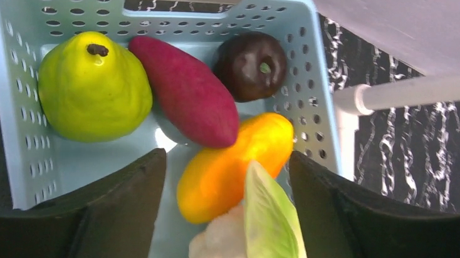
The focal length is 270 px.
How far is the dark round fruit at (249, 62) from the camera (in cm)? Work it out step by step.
Physical size ≈ 5.8 cm
Endpoints: (235, 35), (267, 97)
Size in the image = sqrt((267 - 235)^2 + (97 - 35)^2) = 70 px
Depth = focal length * physical size / size in the image = 270 * 5.8 / 70 = 22.4 cm
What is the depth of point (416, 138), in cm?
41.0
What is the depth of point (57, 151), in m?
0.200
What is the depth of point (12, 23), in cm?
14.8
